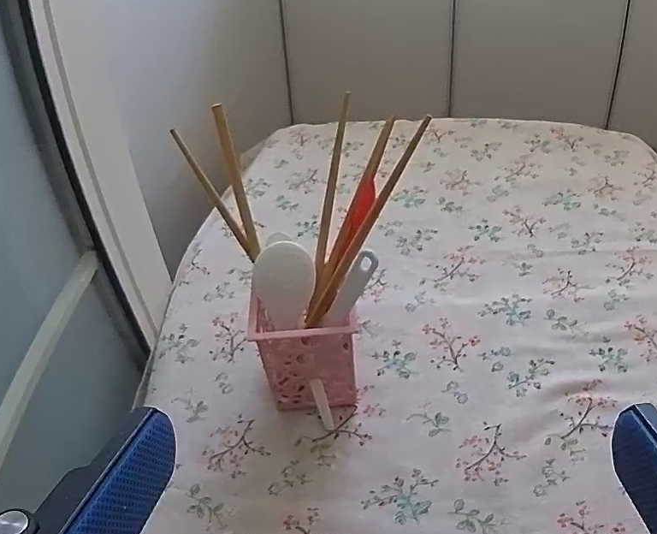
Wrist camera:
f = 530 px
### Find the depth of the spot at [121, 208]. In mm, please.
431 millimetres.

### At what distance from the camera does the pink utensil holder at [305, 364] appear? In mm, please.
394 millimetres.

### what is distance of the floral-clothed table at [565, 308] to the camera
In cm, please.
48.7 centimetres.

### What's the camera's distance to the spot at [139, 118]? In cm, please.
65.7 centimetres.

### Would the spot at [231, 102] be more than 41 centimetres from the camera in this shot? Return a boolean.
True

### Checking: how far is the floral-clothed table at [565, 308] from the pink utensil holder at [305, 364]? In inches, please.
10.6 inches.

